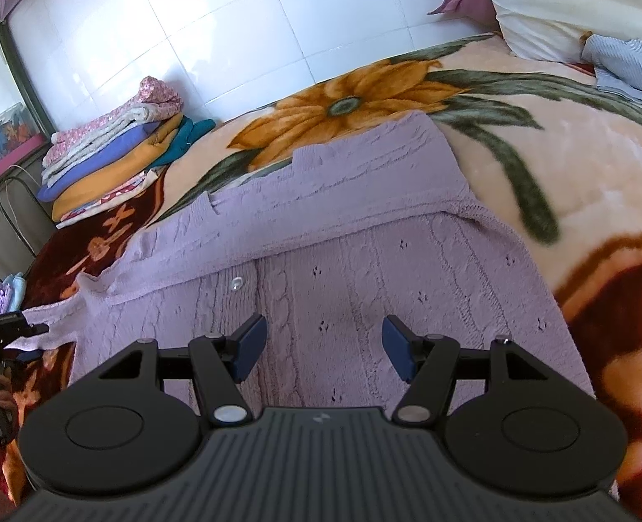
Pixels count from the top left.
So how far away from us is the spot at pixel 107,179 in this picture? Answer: 64.2 centimeters
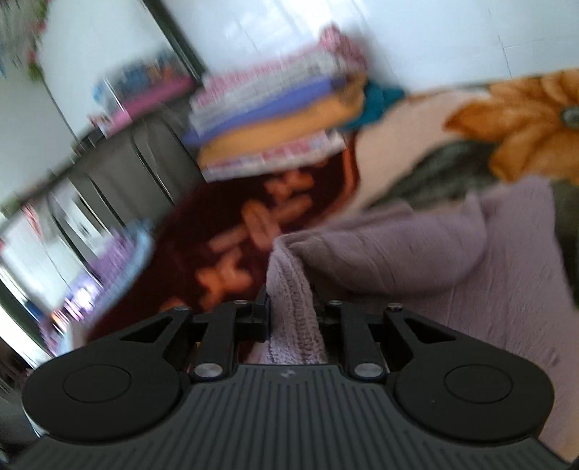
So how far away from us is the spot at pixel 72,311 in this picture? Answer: 40.6 centimeters
